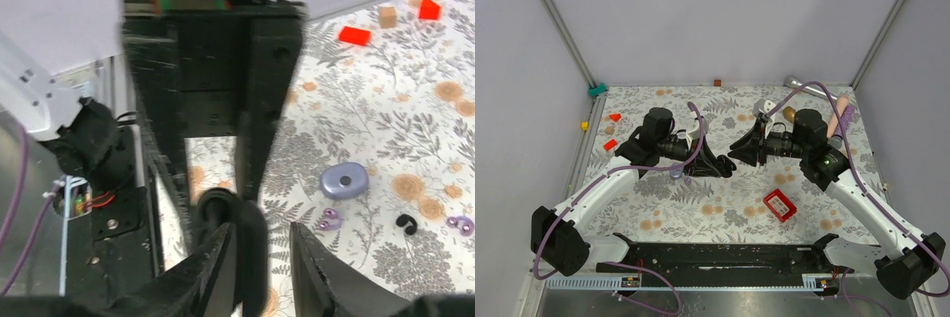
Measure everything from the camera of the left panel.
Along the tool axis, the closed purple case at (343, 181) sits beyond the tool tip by 23cm.
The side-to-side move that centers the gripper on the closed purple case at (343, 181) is 10cm right.
